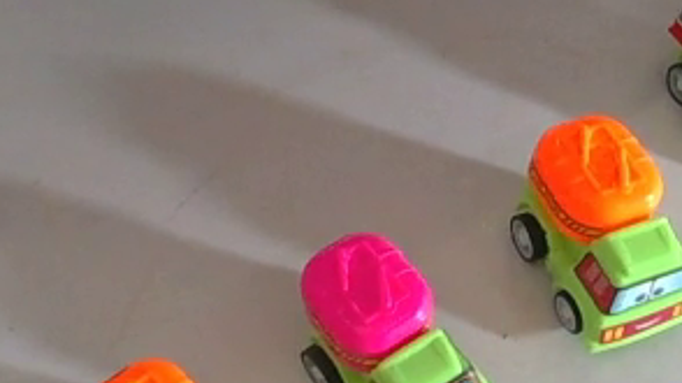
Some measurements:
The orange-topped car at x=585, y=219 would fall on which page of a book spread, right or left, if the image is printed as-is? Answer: Right.
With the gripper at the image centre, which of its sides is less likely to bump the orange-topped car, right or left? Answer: Left.
